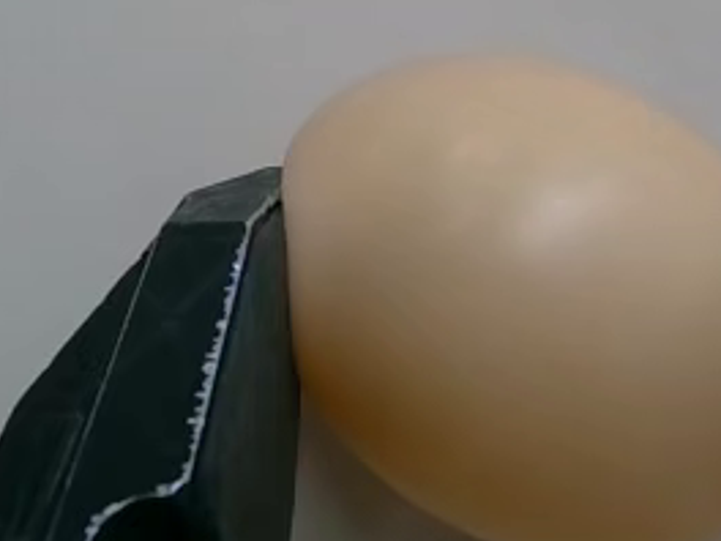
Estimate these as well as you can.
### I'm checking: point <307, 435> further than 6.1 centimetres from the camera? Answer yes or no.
yes

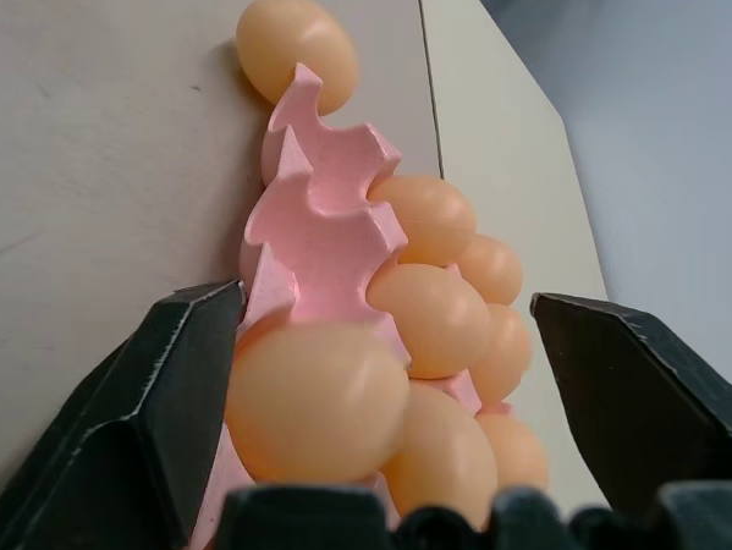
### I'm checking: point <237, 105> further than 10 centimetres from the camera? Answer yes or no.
yes

